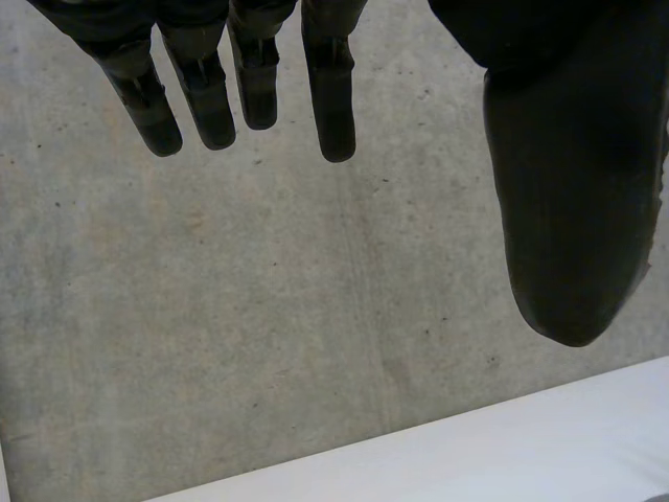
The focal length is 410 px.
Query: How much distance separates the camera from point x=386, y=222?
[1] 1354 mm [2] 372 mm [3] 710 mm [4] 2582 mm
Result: 3
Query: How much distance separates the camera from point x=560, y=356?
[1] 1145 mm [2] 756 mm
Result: 2
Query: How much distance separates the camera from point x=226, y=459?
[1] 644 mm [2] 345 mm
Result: 1
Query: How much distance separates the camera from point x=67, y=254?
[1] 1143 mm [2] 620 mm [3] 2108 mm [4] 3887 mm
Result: 2
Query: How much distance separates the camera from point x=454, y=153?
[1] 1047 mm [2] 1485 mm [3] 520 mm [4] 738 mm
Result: 4
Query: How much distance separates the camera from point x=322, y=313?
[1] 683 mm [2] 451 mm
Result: 1
